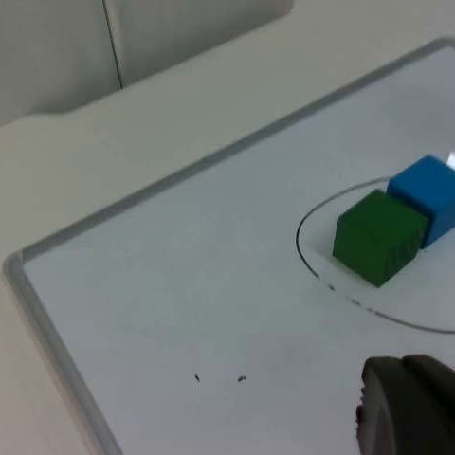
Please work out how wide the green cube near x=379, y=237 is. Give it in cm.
Approx. 7.1 centimetres.
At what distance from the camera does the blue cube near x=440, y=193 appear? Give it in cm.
Approx. 47.7 centimetres.
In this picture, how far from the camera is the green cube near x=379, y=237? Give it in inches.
Approx. 17.9 inches.
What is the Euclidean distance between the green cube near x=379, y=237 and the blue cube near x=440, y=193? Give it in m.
Approx. 0.070 metres.
